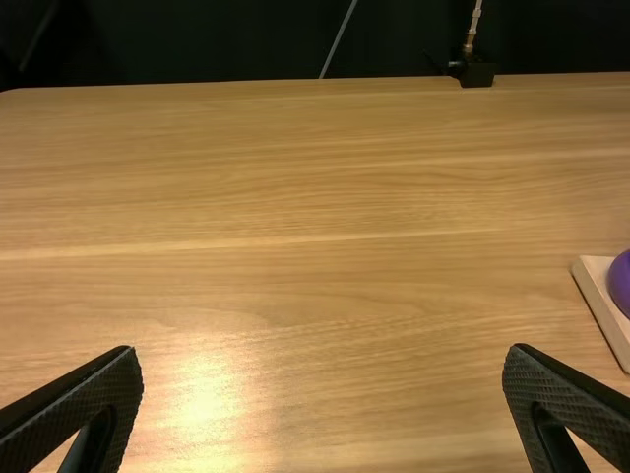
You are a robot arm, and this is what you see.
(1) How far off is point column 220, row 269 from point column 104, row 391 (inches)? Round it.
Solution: 9 inches
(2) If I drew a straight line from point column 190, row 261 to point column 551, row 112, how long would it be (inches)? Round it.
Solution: 19 inches
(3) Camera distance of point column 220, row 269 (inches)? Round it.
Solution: 11 inches
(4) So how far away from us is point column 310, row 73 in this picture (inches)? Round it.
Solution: 24 inches
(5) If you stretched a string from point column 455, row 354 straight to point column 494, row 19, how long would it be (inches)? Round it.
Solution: 22 inches
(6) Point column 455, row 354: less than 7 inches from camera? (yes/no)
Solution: no
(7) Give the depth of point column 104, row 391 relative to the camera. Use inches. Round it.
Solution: 3 inches
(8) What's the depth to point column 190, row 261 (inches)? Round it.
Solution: 12 inches
